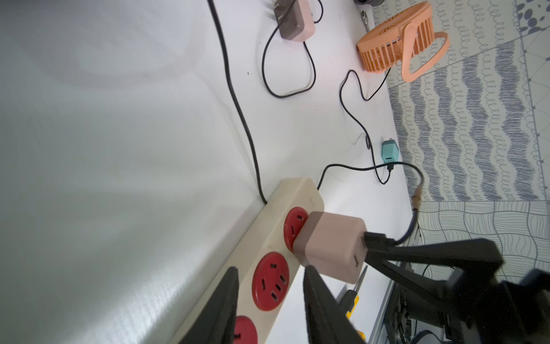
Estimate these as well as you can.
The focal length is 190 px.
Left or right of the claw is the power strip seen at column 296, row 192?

right

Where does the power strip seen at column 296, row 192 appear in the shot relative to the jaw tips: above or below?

above

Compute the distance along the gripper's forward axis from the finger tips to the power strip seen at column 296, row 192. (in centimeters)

7.7

